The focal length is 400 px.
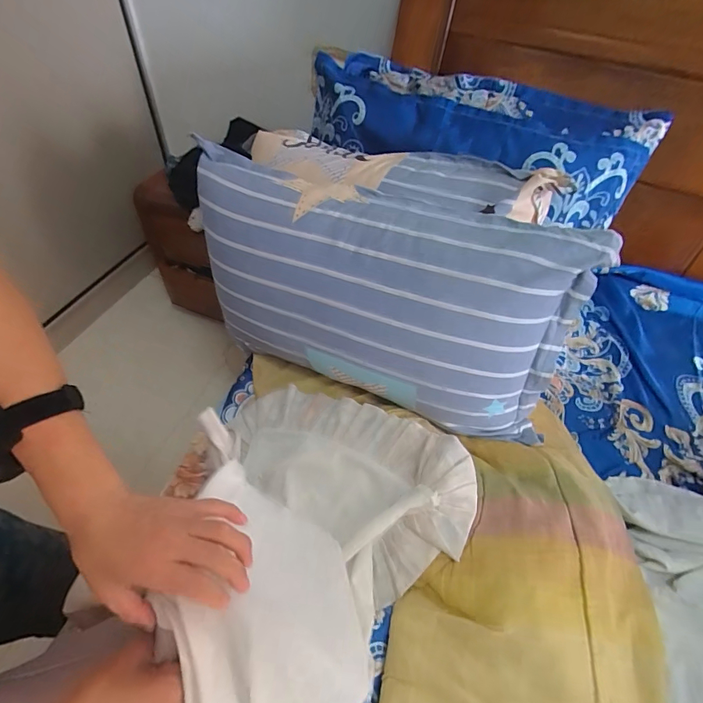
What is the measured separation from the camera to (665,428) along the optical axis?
32.51 inches

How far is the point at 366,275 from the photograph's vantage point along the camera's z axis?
0.601m

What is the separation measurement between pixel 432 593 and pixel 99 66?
5.544ft

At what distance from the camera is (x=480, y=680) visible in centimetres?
48.7

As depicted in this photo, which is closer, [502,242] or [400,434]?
[502,242]

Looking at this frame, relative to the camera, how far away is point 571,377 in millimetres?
907

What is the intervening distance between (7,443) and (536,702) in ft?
2.027

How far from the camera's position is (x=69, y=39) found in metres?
1.207

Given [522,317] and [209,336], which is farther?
[209,336]

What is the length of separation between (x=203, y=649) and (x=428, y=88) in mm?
1110

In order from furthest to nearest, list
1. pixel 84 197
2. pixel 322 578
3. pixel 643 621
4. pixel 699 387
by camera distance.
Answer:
pixel 84 197
pixel 699 387
pixel 643 621
pixel 322 578

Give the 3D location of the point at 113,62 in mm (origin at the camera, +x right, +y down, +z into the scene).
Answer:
(-757, -920, 1274)

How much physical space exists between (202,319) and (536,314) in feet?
4.374

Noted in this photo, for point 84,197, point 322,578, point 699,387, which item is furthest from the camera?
point 84,197

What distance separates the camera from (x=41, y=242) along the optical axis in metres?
1.408

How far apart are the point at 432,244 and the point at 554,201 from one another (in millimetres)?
422

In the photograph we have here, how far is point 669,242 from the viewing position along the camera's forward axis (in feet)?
3.349

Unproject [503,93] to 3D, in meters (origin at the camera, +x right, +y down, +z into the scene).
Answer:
(0.352, -0.599, 0.929)

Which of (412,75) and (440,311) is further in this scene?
(412,75)

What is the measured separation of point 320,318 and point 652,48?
0.982m

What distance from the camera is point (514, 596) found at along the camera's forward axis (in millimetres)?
522

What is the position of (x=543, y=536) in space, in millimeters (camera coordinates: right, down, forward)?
(272, 262, 566)

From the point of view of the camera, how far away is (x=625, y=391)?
88.4 centimetres
